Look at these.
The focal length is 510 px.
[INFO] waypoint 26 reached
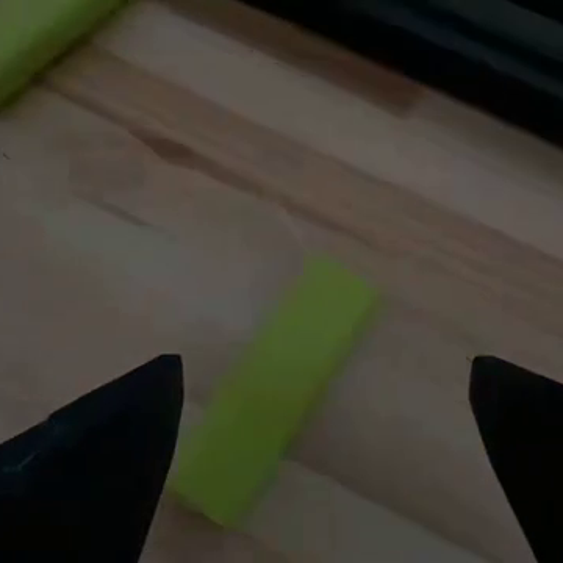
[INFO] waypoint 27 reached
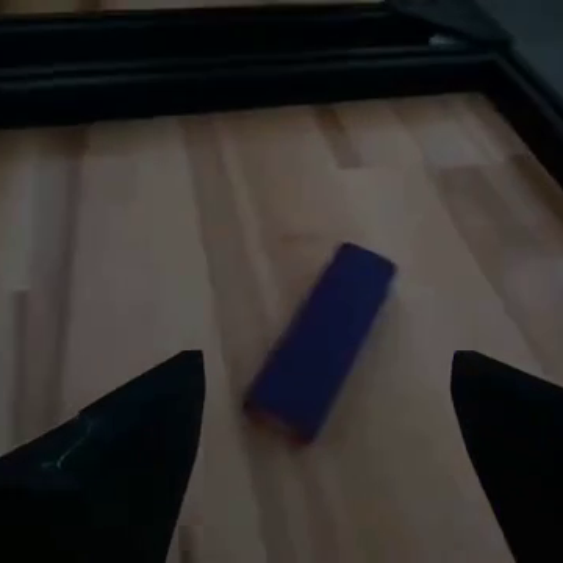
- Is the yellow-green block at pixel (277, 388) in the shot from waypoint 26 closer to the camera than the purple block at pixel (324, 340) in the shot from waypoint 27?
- yes
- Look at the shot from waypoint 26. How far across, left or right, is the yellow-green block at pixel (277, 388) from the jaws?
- 1.2 cm to the left
